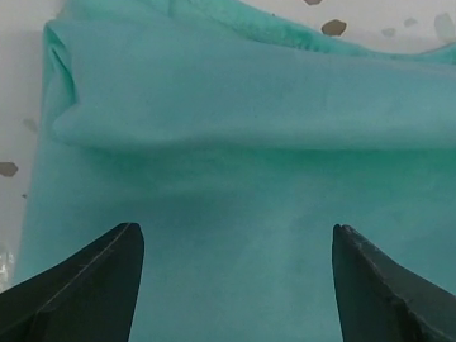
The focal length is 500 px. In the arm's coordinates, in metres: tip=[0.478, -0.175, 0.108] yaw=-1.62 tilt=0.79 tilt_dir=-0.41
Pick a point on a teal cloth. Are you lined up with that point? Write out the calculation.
Teal cloth: pixel (222, 126)
Where the gripper would land if it went straight down: (197, 199)
Error right in the image ≈ 0.004 m
Error up in the image ≈ 0.030 m
Image right, in the arm's axes = (cos(yaw), sin(yaw)) = (cos(-1.62), sin(-1.62)) = (-0.049, -0.999)
Image up, in the arm's axes = (-sin(yaw), cos(yaw)) = (0.999, -0.049)
Move = error right * image right + error up * image up = 0.004 * (-0.049, -0.999) + 0.030 * (0.999, -0.049) = (0.030, -0.005) m
Target = tip + move = (0.478, -0.175) + (0.030, -0.005) = (0.508, -0.180) m
Length of the move = sqrt(0.030^2 + (-0.005)^2) = 0.030 m
Lined up (within 0.02 m)? 0.030 >= 0.02, so no
